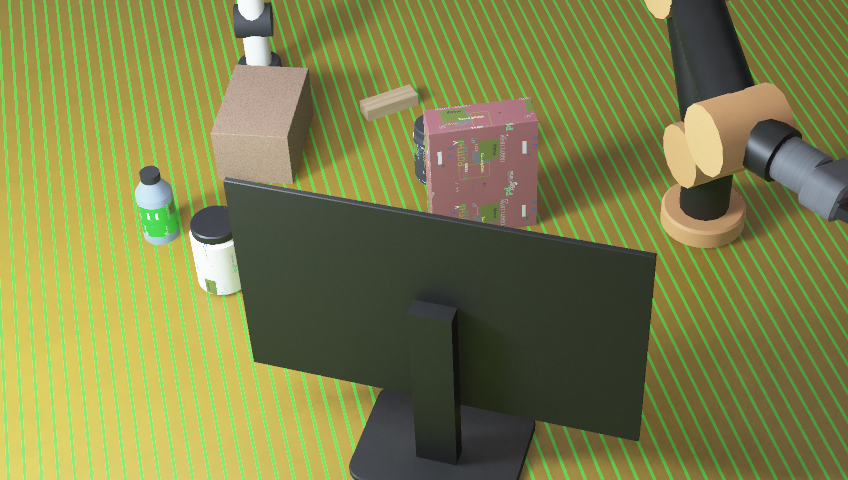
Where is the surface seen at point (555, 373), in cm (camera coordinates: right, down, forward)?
(15.9, 16.2, 183.4)

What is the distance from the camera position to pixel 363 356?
1.921 m

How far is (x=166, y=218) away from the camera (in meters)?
2.287

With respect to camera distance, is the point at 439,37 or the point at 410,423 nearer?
the point at 410,423

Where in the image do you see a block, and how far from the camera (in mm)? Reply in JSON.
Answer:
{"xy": [388, 102], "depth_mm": 2516}

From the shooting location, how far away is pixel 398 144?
247.0cm

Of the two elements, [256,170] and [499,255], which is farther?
[256,170]

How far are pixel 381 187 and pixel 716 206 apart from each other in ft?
1.720

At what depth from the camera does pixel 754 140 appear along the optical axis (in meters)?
1.873

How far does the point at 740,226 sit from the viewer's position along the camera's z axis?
2.264 m

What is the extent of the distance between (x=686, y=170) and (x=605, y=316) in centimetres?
51.1

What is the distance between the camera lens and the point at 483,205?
7.452 ft

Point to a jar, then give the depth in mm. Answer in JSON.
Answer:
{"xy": [214, 251], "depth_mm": 2163}

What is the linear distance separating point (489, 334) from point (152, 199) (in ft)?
2.210

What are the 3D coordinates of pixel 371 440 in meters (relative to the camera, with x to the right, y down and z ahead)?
(-0.070, 0.266, 2.009)

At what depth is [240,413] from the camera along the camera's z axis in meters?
2.064

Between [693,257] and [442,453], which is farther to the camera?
[693,257]

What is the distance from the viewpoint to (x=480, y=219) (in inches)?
90.15

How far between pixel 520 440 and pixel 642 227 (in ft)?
1.523
